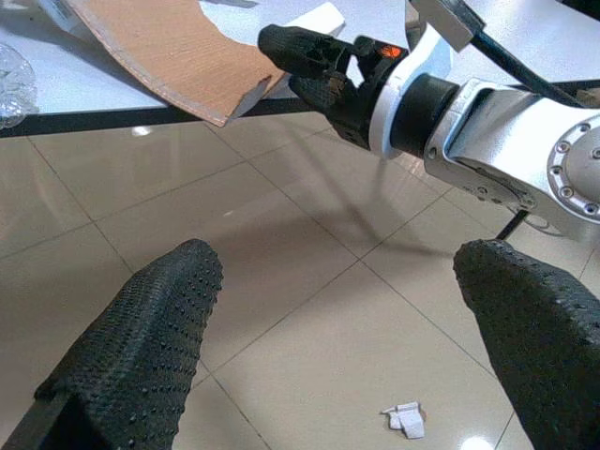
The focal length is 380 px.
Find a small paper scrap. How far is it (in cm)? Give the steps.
Position in the image: (405, 419)
Opposite edges: (389, 425), (423, 418)
Span in the image = sqrt((423 - 389)^2 + (425 - 418)^2) = 35 px
Real span: about 7.5 cm
Depth = focal length * real span / span in the image = 380 * 7.5 / 35 = 81.4 cm
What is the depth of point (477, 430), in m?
0.815
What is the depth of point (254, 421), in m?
0.753
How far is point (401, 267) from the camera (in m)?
1.030
